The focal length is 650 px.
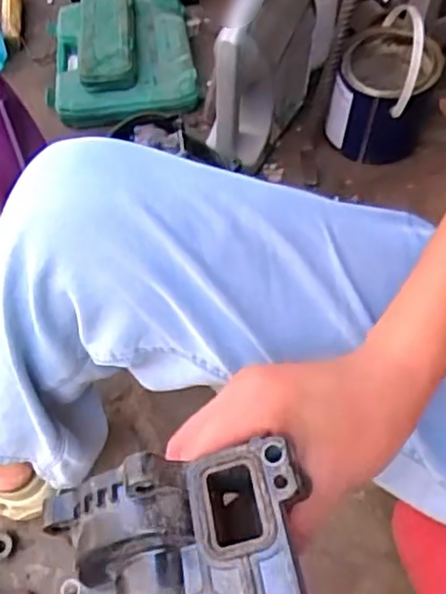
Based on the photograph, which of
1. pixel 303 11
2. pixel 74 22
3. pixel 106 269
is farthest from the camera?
pixel 74 22

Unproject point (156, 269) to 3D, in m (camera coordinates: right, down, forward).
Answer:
(-0.041, -0.018, 0.394)

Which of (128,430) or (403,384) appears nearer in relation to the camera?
(403,384)

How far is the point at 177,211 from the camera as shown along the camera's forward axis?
1.283ft

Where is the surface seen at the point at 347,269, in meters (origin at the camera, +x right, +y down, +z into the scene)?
(0.079, -0.019, 0.422)

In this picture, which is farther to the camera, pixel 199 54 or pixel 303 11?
pixel 199 54

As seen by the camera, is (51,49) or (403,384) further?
(51,49)

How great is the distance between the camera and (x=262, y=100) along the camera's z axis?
3.016 feet

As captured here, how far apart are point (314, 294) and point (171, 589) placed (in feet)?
0.65

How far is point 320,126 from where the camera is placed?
39.67 inches

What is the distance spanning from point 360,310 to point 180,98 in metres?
0.74

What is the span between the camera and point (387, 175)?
3.331ft

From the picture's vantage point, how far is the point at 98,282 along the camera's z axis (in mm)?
398

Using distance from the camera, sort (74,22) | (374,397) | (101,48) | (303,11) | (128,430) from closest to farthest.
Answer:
(374,397)
(128,430)
(303,11)
(101,48)
(74,22)

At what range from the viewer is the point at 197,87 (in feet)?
3.53

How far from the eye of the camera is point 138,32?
108.2 cm

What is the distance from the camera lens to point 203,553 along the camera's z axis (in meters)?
0.27

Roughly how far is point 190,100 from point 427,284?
0.80m

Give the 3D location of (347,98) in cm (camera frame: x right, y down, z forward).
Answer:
(17.9, -28.9, 93.1)

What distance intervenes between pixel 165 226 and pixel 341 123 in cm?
66.3

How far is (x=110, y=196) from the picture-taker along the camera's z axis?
388mm

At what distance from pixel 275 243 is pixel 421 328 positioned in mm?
107

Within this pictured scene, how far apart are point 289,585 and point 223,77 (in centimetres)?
72.7
